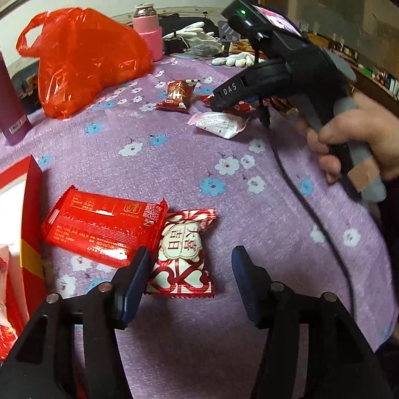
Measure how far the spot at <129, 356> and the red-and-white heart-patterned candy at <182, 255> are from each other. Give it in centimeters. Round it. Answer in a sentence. My estimate is 8 cm.
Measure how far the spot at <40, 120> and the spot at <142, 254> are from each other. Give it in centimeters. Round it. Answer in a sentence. My estimate is 38 cm.
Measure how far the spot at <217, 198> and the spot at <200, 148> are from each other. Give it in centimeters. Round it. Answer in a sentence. My estimate is 7 cm.
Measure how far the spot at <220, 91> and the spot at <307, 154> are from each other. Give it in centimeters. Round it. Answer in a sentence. My estimate is 13 cm.
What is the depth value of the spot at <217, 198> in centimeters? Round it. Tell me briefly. About 16 cm from the camera.
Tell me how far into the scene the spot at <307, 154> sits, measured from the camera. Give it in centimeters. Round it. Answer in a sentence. The spot at <307, 154> sits about 20 cm away.
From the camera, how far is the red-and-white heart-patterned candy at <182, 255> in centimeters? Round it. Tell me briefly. About 12 cm.
